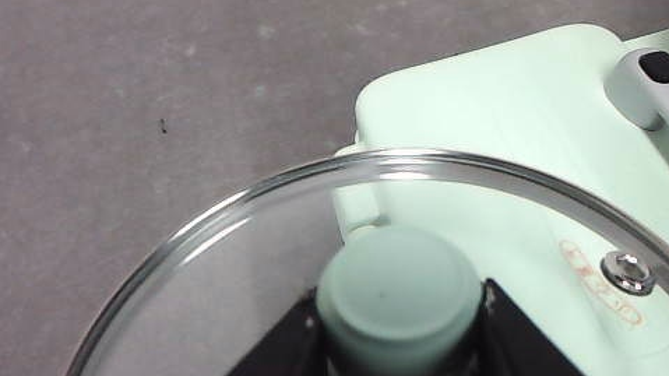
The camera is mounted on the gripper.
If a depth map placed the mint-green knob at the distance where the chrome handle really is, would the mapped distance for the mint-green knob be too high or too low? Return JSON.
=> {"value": "too high"}
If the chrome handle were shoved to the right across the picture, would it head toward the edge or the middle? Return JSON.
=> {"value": "the edge"}
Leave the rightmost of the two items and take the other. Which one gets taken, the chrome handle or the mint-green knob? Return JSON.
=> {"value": "the mint-green knob"}
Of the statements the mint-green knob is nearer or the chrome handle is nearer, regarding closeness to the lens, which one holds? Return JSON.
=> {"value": "the mint-green knob is nearer"}
